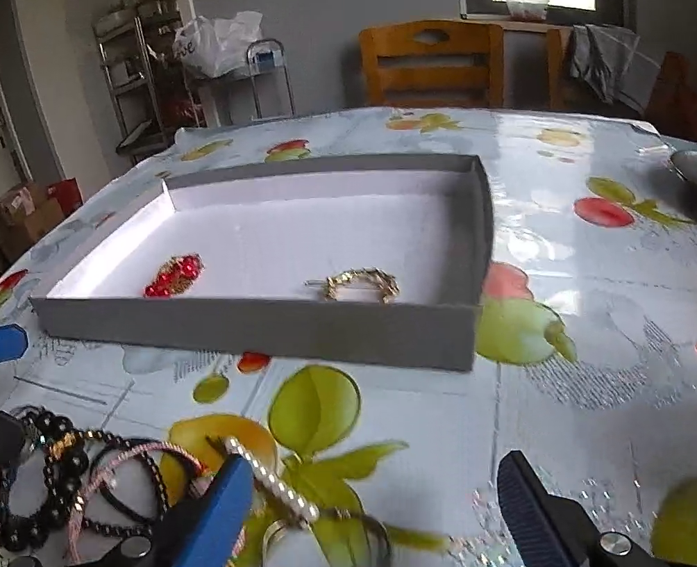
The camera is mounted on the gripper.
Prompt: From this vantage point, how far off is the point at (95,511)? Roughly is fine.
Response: about 15 centimetres

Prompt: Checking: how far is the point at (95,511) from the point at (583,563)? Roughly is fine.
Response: about 19 centimetres

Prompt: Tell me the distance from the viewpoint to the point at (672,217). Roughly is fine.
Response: about 29 centimetres

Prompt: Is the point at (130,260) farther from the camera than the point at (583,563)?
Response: yes

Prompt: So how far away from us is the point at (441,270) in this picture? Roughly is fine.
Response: about 25 centimetres

